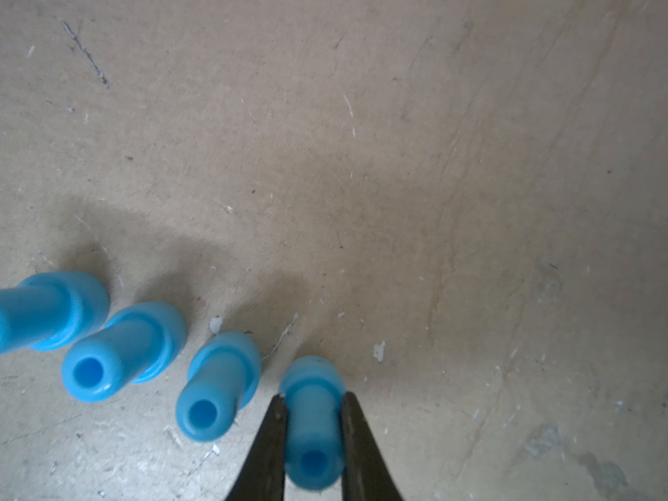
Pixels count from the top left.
In camera coordinates, the blue stamp seen at (312, 437) has a depth of 7.8 centimetres.
From the viewpoint of this photo, the point at (132, 397) is 10.9 centimetres away.
The point at (358, 224) is at a depth of 12.7 centimetres.
The depth of the table seen at (474, 173) is 13.8 centimetres.
Seen from the camera, the point at (526, 482) lies at a depth of 13.8 centimetres.
